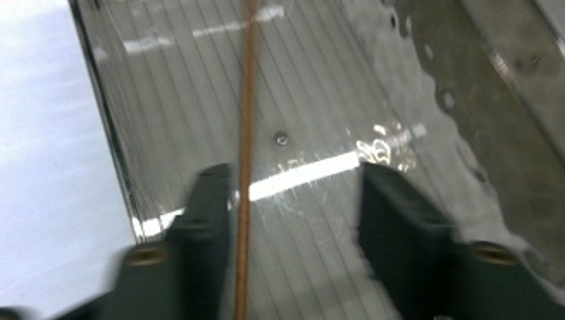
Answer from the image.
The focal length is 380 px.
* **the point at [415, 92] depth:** 20.6 centimetres
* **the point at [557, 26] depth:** 27.6 centimetres
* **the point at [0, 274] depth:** 16.4 centimetres
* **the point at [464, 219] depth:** 20.1 centimetres
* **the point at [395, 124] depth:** 22.4 centimetres
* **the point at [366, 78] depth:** 23.2 centimetres
